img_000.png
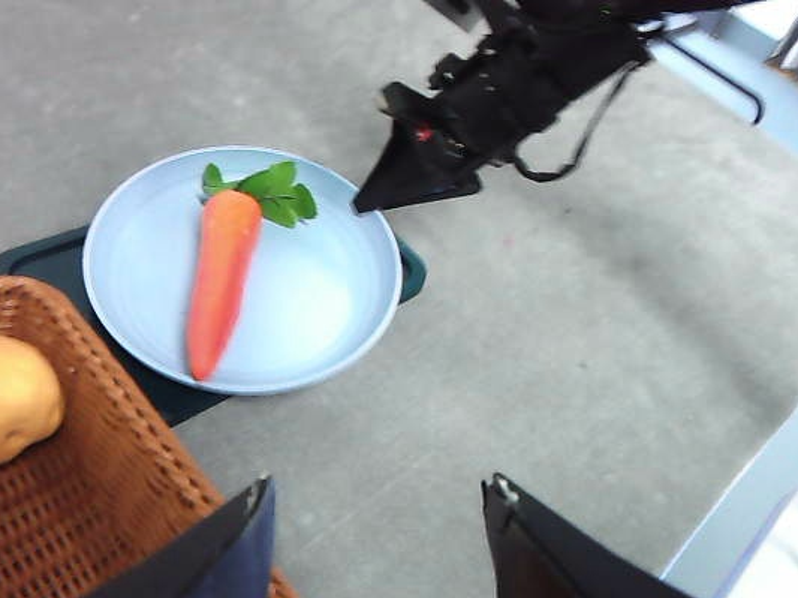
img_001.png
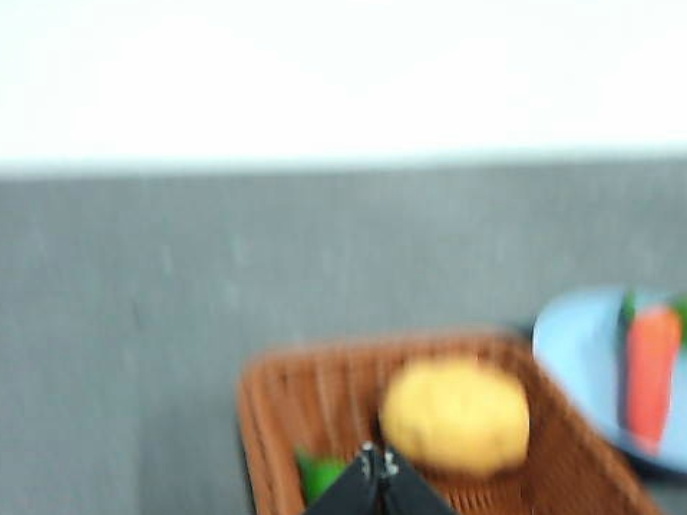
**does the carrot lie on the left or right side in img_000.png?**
left

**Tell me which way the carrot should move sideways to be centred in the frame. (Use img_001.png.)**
left

